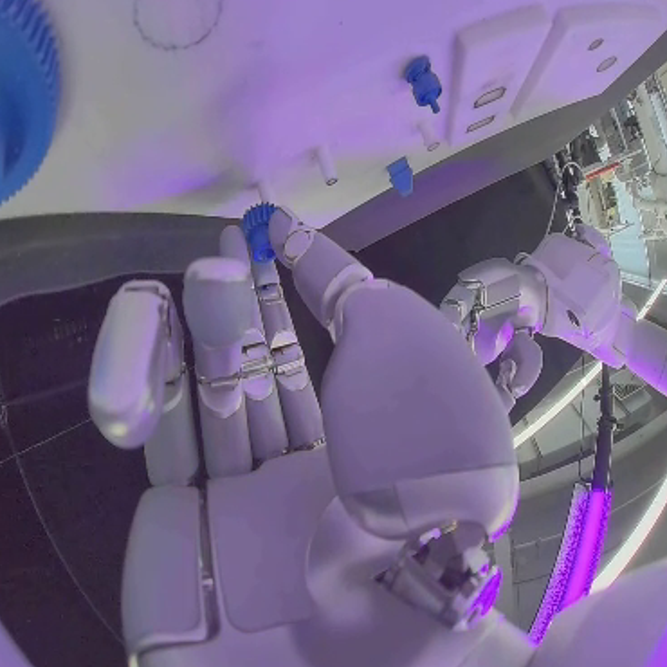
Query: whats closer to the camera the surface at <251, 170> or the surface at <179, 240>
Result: surface at <251, 170>
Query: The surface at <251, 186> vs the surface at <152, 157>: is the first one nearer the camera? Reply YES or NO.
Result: NO
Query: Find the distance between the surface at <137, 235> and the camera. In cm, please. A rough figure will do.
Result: 13
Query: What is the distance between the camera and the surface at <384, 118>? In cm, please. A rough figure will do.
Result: 13
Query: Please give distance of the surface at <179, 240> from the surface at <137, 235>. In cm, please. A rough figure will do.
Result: 4
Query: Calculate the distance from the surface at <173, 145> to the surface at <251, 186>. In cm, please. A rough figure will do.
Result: 7
